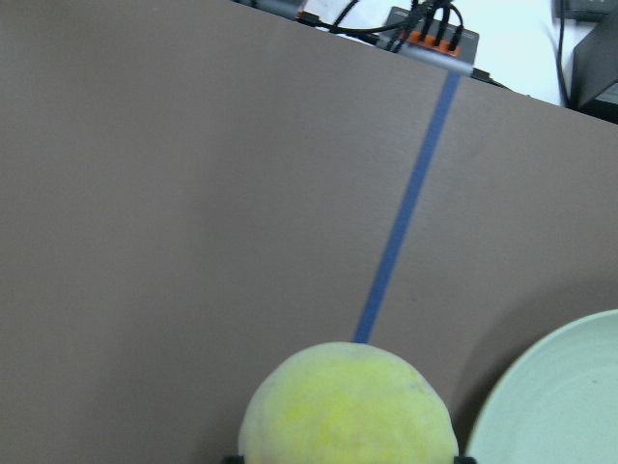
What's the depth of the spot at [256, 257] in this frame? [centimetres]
30.1cm
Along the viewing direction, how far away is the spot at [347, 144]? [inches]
12.6in
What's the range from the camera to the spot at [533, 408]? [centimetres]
27.9cm
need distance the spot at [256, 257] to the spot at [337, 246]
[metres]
0.056m
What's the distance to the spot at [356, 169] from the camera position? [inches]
12.5in
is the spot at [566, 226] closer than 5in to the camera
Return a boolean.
False
